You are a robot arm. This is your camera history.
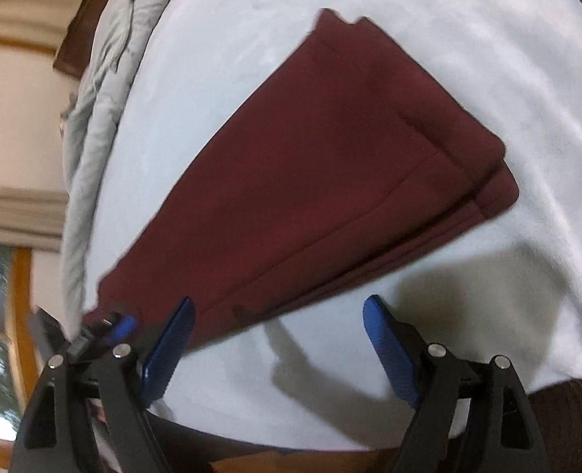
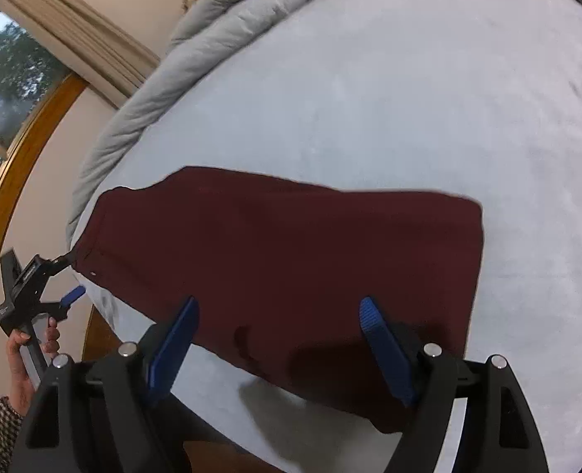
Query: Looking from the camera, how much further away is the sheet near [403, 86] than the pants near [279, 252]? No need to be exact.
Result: About 0.05 meters.
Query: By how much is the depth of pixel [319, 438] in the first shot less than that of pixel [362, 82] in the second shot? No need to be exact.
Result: 0.16 meters.
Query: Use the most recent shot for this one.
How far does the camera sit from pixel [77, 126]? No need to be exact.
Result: About 0.88 meters.
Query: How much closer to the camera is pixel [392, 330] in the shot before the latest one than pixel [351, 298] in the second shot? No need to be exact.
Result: 0.08 meters.
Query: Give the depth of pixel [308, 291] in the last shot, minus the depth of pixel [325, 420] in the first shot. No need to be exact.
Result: 0.05 meters.
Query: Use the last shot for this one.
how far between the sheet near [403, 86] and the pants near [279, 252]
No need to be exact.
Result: About 0.26 meters.
